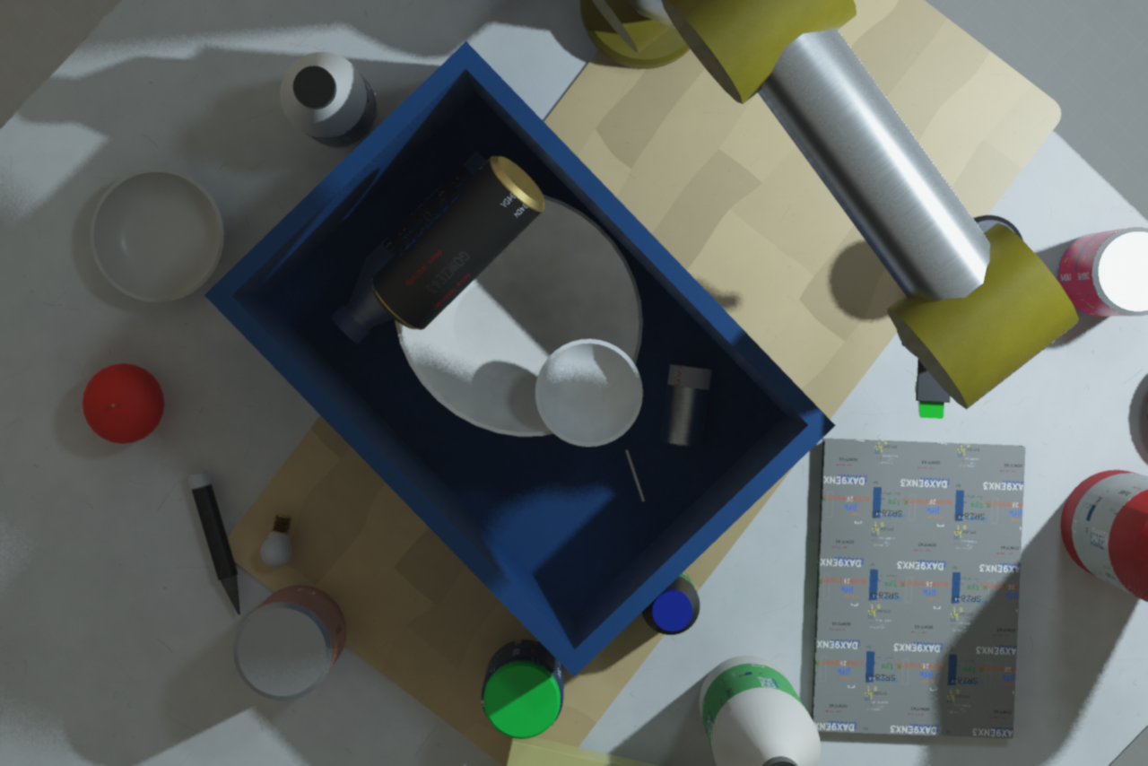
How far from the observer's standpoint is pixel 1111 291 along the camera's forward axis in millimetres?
1604

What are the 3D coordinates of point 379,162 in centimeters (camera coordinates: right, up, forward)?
(-14.3, 16.2, 160.1)

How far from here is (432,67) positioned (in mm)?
1721

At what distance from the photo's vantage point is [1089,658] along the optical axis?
173.5cm

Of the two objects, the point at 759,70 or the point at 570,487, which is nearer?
the point at 759,70

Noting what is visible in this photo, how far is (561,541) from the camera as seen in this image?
1.727 metres

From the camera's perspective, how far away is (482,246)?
1.538 m

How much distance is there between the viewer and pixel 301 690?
1.623m

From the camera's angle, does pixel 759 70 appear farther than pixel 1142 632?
No

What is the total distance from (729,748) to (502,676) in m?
0.192

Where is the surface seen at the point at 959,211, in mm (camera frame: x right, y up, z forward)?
(225, 100, 1273)

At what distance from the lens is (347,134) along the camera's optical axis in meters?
1.641

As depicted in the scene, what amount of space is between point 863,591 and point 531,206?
0.430m

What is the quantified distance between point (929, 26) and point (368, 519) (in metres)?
0.590

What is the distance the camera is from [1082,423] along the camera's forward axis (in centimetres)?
172.9

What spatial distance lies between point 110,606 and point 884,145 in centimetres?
79.5
